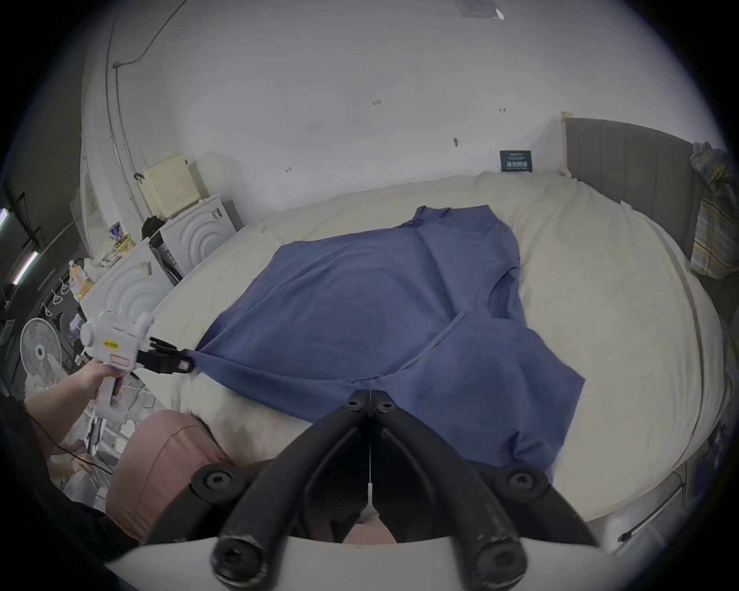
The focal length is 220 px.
(1) Give the depth of the spot at pixel (286, 166) relative to the camera.
Options: 116.8 centimeters | 53.7 centimeters
Solution: 116.8 centimeters
(2) Give the depth of the spot at pixel (194, 276) relative to the camera.
Options: 84.9 centimeters | 185.9 centimeters
Solution: 84.9 centimeters
(3) Give the depth of the spot at pixel (372, 261) relative to the camera.
Options: 88.6 centimeters | 45.1 centimeters
Solution: 45.1 centimeters
(4) Give the depth of the spot at pixel (482, 341) relative to the camera.
Options: 90.6 centimeters | 46.4 centimeters | 23.7 centimeters
Solution: 23.7 centimeters
(5) Give the depth of the spot at pixel (192, 393) relative to the camera.
Options: 30.5 centimeters | 12.9 centimeters | 8.4 centimeters | 19.9 centimeters
Solution: 30.5 centimeters
